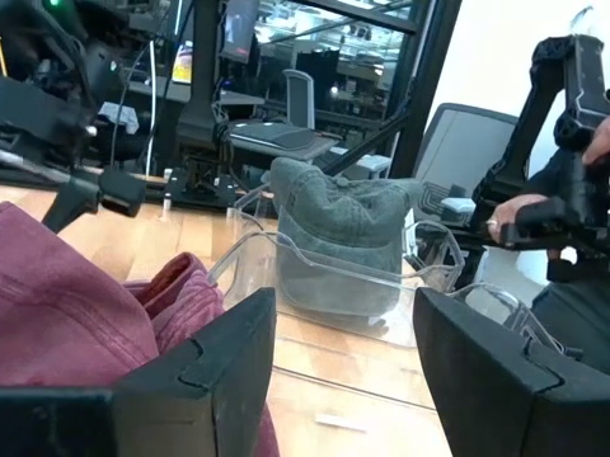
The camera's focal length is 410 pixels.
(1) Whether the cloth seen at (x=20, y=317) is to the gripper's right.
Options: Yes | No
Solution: No
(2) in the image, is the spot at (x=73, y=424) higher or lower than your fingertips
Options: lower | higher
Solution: lower
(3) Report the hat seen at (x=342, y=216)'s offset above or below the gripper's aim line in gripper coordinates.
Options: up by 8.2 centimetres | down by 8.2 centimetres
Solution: down by 8.2 centimetres
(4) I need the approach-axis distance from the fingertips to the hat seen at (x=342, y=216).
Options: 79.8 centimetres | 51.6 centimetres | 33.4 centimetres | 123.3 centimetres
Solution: 33.4 centimetres
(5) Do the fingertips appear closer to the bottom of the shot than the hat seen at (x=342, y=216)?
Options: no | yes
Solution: yes
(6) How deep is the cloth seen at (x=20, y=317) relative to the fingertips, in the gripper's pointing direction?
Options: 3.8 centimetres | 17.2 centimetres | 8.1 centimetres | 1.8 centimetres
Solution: 8.1 centimetres
